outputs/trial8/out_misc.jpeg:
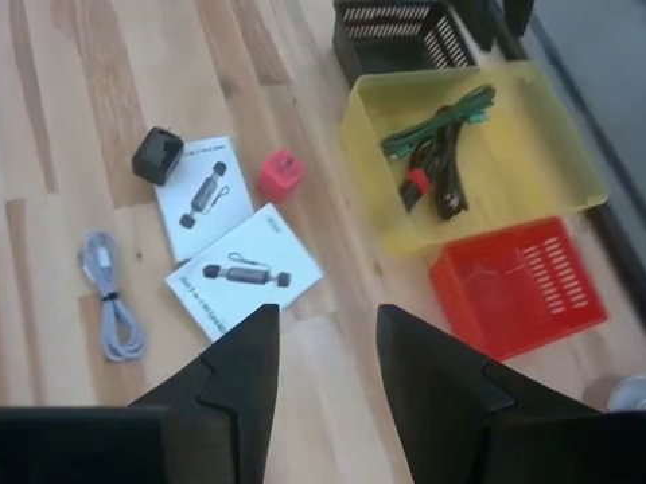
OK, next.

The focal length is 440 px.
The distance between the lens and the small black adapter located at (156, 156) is 37 centimetres.
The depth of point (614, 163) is 201 centimetres.
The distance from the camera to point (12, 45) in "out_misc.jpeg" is 41 centimetres.
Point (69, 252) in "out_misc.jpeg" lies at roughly 36 centimetres from the camera.
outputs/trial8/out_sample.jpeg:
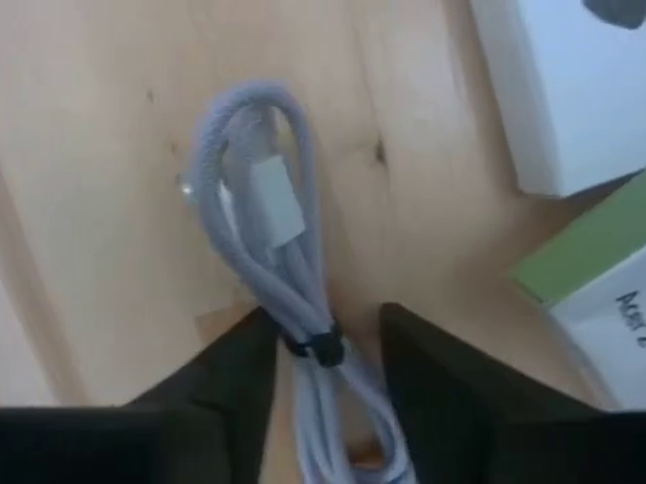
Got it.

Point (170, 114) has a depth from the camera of 9 centimetres.
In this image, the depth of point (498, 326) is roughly 10 centimetres.
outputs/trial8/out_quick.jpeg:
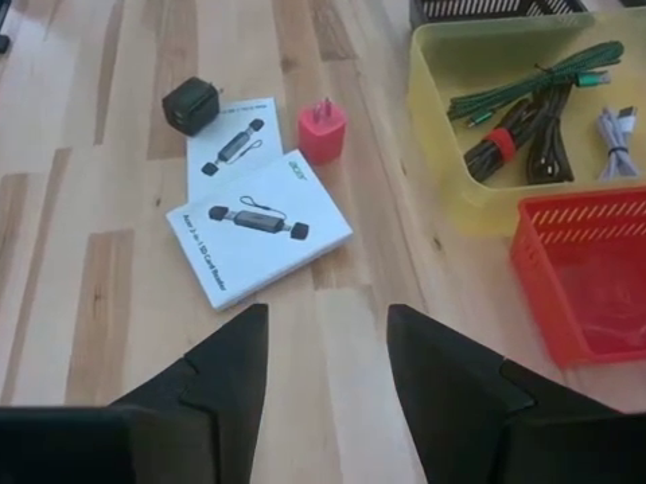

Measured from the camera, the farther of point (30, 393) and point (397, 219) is point (397, 219).
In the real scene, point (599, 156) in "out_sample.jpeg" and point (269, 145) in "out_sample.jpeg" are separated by 6 centimetres, point to point.
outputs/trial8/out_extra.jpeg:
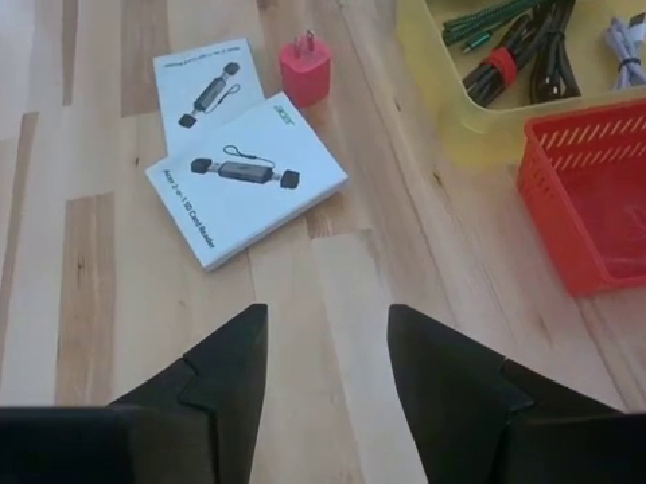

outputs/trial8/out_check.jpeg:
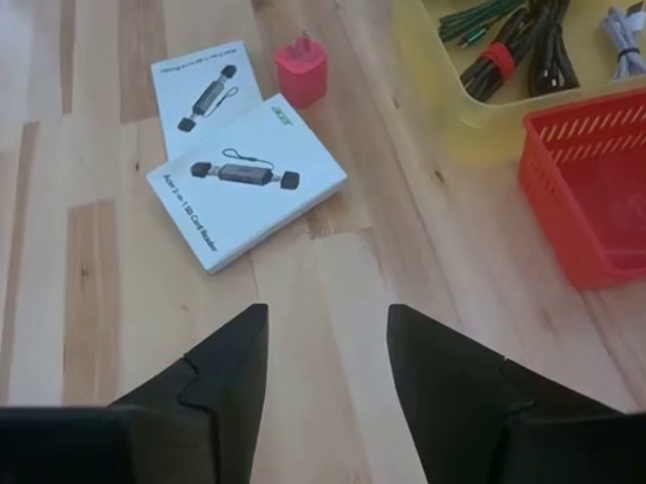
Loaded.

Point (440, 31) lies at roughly 37 centimetres from the camera.
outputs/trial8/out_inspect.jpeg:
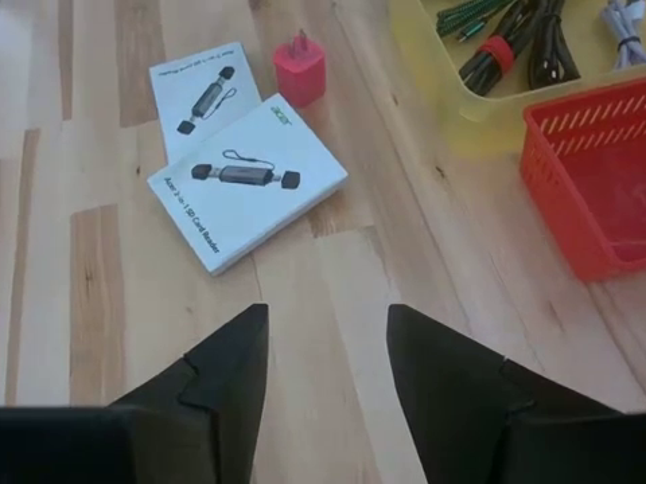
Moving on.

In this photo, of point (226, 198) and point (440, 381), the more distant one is point (226, 198).
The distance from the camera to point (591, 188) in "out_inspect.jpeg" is 32 centimetres.
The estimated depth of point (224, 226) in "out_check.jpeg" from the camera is 29 centimetres.
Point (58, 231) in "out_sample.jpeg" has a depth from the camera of 9 centimetres.
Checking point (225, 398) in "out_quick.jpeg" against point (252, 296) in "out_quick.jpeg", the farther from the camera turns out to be point (252, 296) in "out_quick.jpeg".
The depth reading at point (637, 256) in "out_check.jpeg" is 30 centimetres.
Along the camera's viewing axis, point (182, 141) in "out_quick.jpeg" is 40 centimetres out.
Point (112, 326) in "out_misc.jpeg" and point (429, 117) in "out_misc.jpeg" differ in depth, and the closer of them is point (112, 326) in "out_misc.jpeg".
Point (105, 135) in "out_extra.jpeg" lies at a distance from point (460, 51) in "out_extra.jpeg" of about 31 centimetres.
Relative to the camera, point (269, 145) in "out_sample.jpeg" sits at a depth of 9 centimetres.
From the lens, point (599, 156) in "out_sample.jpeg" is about 8 centimetres away.
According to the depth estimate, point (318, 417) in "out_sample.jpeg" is 10 centimetres from the camera.
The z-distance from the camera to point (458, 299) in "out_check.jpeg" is 29 centimetres.
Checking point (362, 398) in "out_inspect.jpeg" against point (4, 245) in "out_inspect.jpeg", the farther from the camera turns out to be point (4, 245) in "out_inspect.jpeg".
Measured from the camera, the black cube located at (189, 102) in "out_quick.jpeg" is 36 centimetres away.
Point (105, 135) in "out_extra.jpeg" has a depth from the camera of 35 centimetres.
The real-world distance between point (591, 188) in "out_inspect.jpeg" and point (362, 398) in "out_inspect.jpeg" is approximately 21 centimetres.
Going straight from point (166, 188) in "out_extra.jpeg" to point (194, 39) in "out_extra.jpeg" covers 18 centimetres.
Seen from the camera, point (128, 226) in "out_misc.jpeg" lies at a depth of 39 centimetres.
